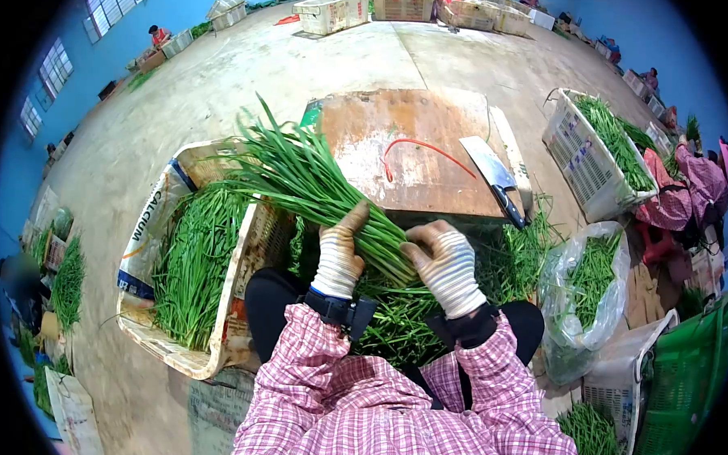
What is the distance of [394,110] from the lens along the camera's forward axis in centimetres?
65.3

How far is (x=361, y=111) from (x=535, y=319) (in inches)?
26.46

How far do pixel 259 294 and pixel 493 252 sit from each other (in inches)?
26.85

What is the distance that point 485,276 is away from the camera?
2.108 feet

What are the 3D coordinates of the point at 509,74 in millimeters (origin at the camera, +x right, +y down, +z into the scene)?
(1177, -1277, 1506)

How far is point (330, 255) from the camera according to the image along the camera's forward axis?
0.343m

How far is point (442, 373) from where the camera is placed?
1.399ft

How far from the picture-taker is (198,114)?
1423 mm

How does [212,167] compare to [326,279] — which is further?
[212,167]

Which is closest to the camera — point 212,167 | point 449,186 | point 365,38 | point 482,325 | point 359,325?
point 482,325

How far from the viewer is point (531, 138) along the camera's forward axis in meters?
1.174

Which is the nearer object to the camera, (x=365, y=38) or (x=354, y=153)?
(x=354, y=153)

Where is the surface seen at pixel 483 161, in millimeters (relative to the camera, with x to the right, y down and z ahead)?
(300, -169, 565)

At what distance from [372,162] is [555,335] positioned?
29.89 inches

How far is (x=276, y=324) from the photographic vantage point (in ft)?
1.412

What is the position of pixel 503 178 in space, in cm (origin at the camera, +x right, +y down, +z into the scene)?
(33.7, -12.2, 53.2)

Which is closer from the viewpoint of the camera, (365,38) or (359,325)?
(359,325)

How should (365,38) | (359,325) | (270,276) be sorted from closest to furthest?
(359,325) → (270,276) → (365,38)

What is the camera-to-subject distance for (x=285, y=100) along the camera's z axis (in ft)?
4.431

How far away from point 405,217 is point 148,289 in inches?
34.89

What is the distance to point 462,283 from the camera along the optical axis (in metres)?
0.308

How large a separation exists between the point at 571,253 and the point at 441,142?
590mm

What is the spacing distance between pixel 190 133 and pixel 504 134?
1.789 m
